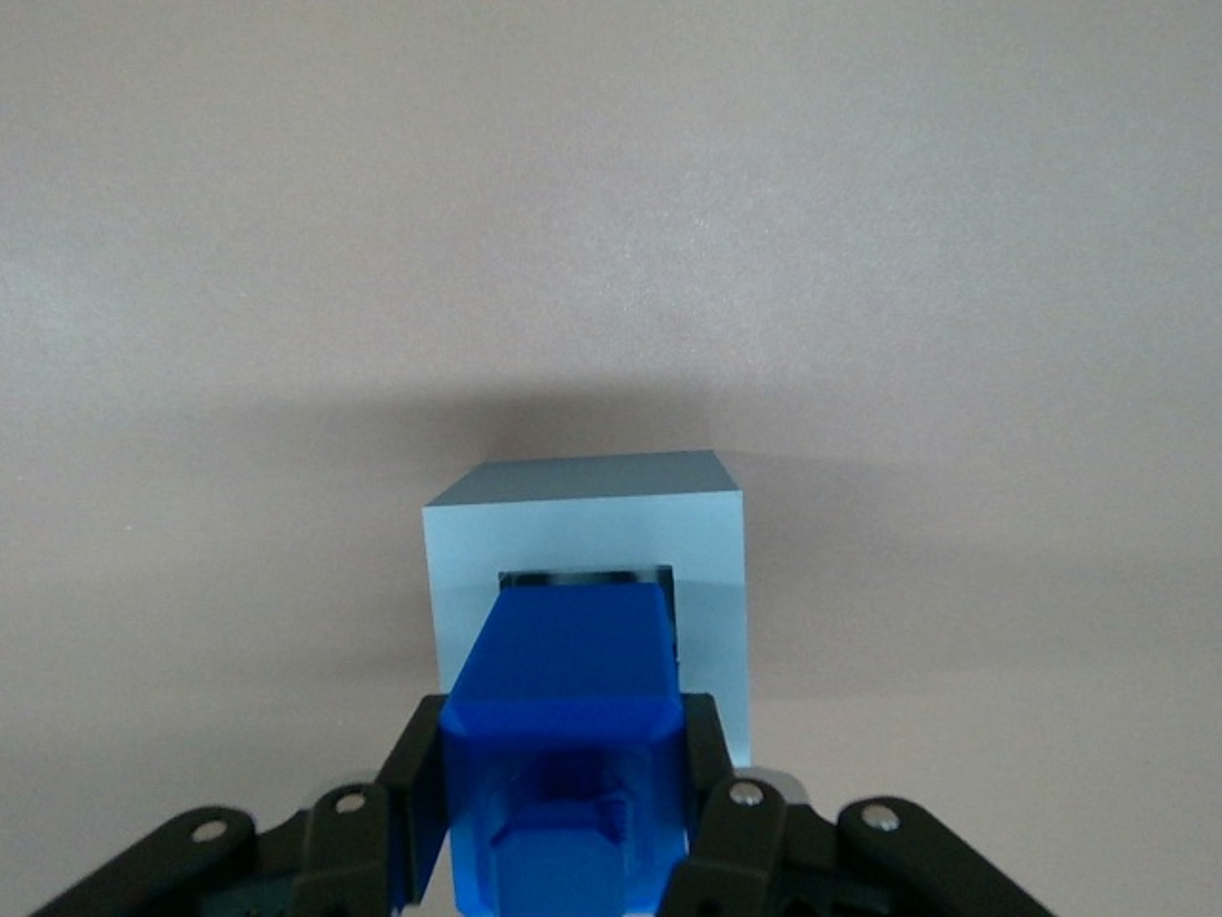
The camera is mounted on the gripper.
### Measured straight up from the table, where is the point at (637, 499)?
Approximately 7.9 cm.

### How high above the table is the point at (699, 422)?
Approximately 0.0 cm.

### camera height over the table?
Approximately 28.0 cm.

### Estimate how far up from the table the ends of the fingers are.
Approximately 13.5 cm.

